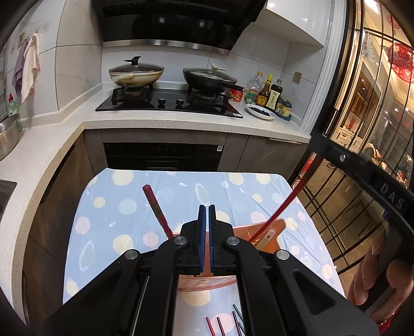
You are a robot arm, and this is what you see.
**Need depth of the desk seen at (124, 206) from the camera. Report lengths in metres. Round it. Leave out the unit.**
0.34

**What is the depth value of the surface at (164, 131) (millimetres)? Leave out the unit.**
667

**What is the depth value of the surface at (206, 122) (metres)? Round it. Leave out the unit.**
0.67

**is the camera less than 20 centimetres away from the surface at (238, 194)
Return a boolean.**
false

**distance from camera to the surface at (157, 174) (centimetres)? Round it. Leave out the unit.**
43

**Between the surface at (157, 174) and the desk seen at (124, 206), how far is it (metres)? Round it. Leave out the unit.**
0.13

